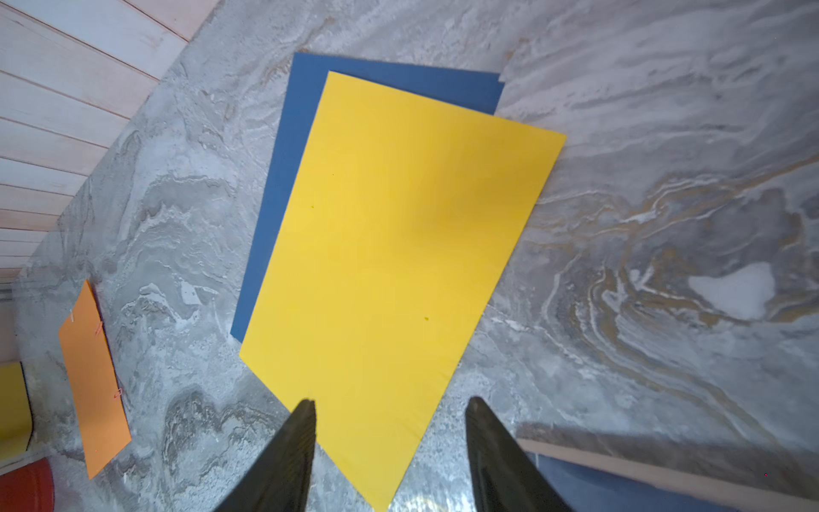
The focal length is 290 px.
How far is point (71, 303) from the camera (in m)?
0.440
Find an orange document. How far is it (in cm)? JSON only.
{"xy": [89, 367], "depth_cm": 39.7}
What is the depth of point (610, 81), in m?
0.120
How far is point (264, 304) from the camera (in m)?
0.220
